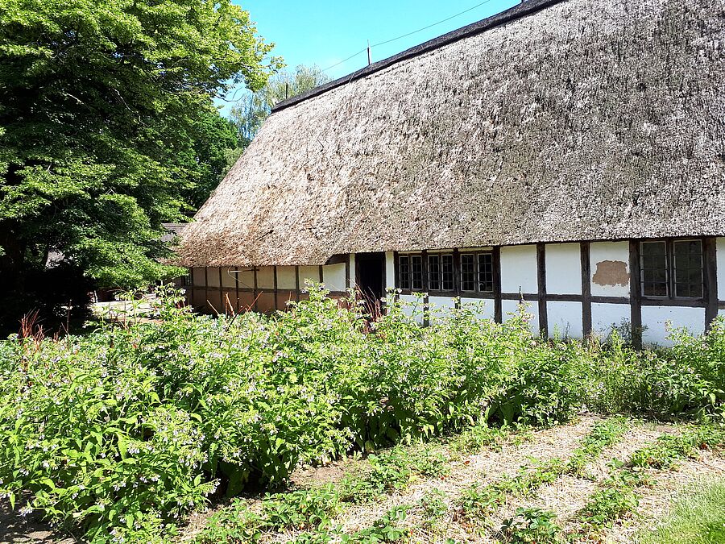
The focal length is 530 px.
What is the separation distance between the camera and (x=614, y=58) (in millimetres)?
9695

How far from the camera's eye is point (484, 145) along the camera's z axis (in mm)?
10734

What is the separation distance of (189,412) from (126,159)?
867cm

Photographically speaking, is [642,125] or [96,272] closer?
[642,125]

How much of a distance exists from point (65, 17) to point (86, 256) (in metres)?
4.44

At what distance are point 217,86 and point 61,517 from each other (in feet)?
41.3

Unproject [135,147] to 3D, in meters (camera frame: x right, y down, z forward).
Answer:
(-5.30, -2.92, 12.47)

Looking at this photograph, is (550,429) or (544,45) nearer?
(550,429)

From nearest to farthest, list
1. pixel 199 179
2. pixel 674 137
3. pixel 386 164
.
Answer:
pixel 674 137
pixel 386 164
pixel 199 179

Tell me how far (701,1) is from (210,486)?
35.4 feet

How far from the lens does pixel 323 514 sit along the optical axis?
372 cm

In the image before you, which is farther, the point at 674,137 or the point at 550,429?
the point at 674,137

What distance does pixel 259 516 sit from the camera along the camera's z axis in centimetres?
375

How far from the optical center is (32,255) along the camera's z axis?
15.6 meters

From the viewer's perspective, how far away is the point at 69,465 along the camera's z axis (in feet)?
11.4

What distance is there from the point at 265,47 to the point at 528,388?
1383cm

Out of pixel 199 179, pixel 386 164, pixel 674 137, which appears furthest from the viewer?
pixel 199 179

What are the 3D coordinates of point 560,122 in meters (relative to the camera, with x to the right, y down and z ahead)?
(3.58, -2.70, 9.67)

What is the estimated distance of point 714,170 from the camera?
7.53m

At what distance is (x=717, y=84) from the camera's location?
8188 mm

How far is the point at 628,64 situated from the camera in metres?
9.41

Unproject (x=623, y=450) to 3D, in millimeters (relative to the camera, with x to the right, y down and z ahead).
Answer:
(2291, 1565, 4695)

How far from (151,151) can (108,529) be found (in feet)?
36.2
